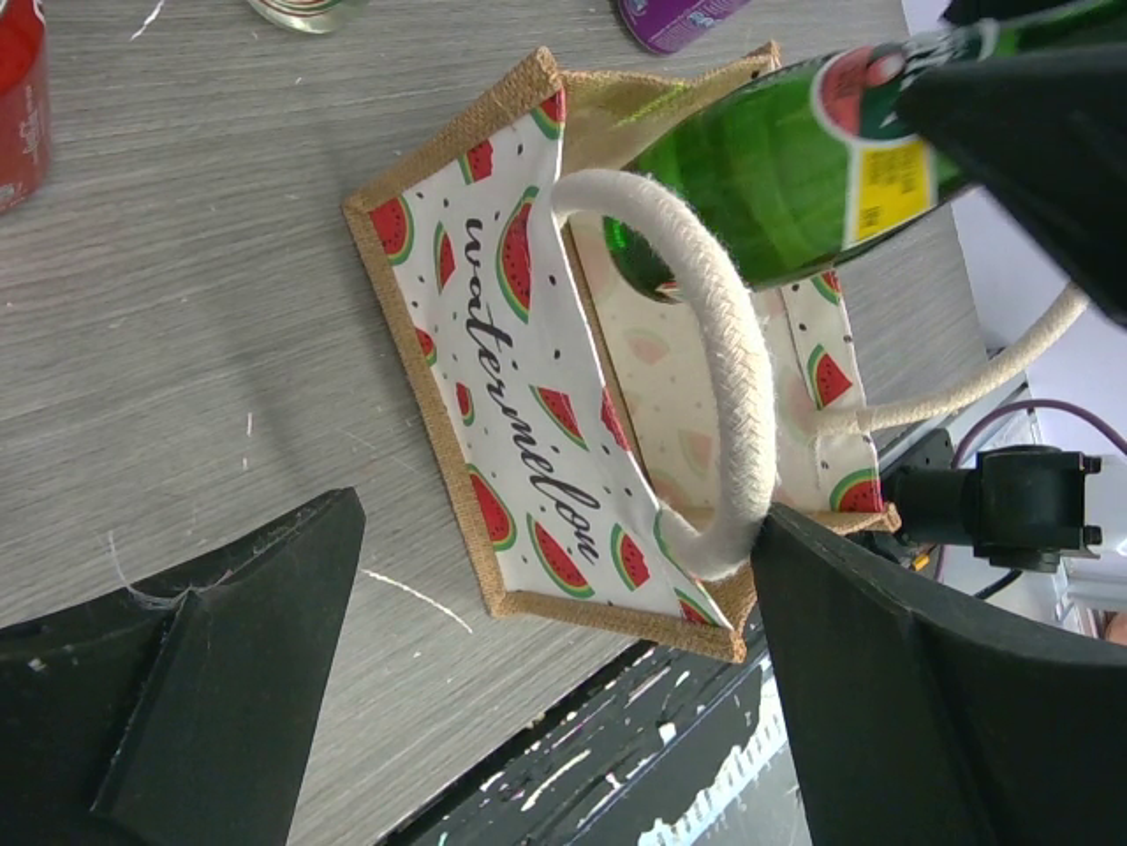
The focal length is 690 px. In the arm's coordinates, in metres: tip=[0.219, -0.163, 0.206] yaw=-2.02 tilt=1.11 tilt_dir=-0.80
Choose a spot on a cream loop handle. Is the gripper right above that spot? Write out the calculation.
Cream loop handle: at (627, 198)
Going straight down, the gripper lands at: (307, 502)
Gap right in the image ≈ 0.011 m
Gap up in the image ≈ 0.069 m
Image right, in the arm's axes = (cos(yaw), sin(yaw)) = (cos(-2.02), sin(-2.02)) = (-0.434, -0.901)
Image up, in the arm's axes = (-sin(yaw), cos(yaw)) = (0.901, -0.434)
Move = gap right * image right + gap up * image up = 0.011 * (-0.434, -0.901) + 0.069 * (0.901, -0.434) = (0.057, -0.040) m
New position = tip + move = (0.219, -0.163) + (0.057, -0.040) = (0.276, -0.203) m
Distance to move = sqrt(0.057^2 + (-0.040)^2) = 0.070 m
Lined up (within 0.02 m)? 0.070 >= 0.02, so no
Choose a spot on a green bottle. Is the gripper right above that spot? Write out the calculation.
Green bottle: at (803, 171)
Going straight down, the gripper lands at: (307, 502)
Gap right in the image ≈ 0.077 m
Gap up in the image ≈ 0.095 m
Image right, in the arm's axes = (cos(yaw), sin(yaw)) = (cos(-2.02), sin(-2.02)) = (-0.434, -0.901)
Image up, in the arm's axes = (-sin(yaw), cos(yaw)) = (0.901, -0.434)
Move = gap right * image right + gap up * image up = 0.077 * (-0.434, -0.901) + 0.095 * (0.901, -0.434) = (0.052, -0.111) m
New position = tip + move = (0.219, -0.163) + (0.052, -0.111) = (0.271, -0.274) m
Distance to move = sqrt(0.052^2 + (-0.111)^2) = 0.123 m
Lined up (within 0.02 m)? 0.123 >= 0.02, so no
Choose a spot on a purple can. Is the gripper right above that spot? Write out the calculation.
Purple can: at (662, 25)
Going straight down, the gripper lands at: (307, 502)
Gap right in the image ≈ 0.189 m
Gap up in the image ≈ 0.296 m
Image right, in the arm's axes = (cos(yaw), sin(yaw)) = (cos(-2.02), sin(-2.02)) = (-0.434, -0.901)
Image up, in the arm's axes = (-sin(yaw), cos(yaw)) = (0.901, -0.434)
Move = gap right * image right + gap up * image up = 0.189 * (-0.434, -0.901) + 0.296 * (0.901, -0.434) = (0.185, -0.299) m
New position = tip + move = (0.219, -0.163) + (0.185, -0.299) = (0.404, -0.462) m
Distance to move = sqrt(0.185^2 + (-0.299)^2) = 0.352 m
Lined up (within 0.02 m)? 0.352 >= 0.02, so no
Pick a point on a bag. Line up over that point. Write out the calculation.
Bag: at (511, 342)
Going straight down, the gripper lands at: (307, 502)
Gap right in the image ≈ 0.045 m
Gap up in the image ≈ 0.061 m
Image right, in the arm's axes = (cos(yaw), sin(yaw)) = (cos(-2.02), sin(-2.02)) = (-0.434, -0.901)
Image up, in the arm's axes = (-sin(yaw), cos(yaw)) = (0.901, -0.434)
Move = gap right * image right + gap up * image up = 0.045 * (-0.434, -0.901) + 0.061 * (0.901, -0.434) = (0.035, -0.067) m
New position = tip + move = (0.219, -0.163) + (0.035, -0.067) = (0.254, -0.230) m
Distance to move = sqrt(0.035^2 + (-0.067)^2) = 0.076 m
Already lined up (within 0.02 m)? 0.076 >= 0.02, so no
